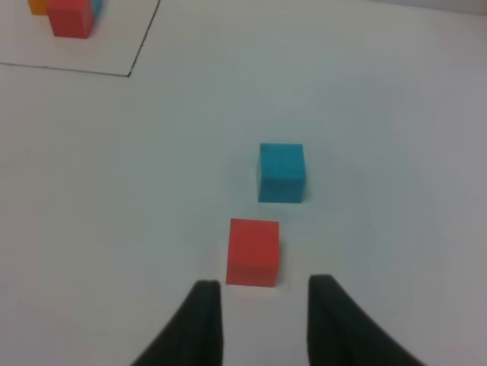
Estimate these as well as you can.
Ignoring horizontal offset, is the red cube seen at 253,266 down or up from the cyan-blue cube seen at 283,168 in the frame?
Down.
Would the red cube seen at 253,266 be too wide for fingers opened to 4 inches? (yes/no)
No.
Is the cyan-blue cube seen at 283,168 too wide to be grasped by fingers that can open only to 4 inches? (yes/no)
No.
